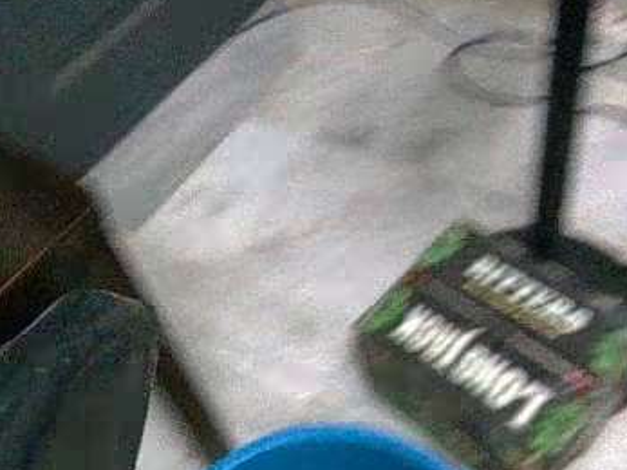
measured depth of point (x=226, y=311):
96.4cm
point (x=56, y=411) observed depth:
6.9cm
farthest of point (x=239, y=158) and point (x=385, y=409):
point (x=239, y=158)
range point (x=56, y=411) to point (x=385, y=409):
80.1cm
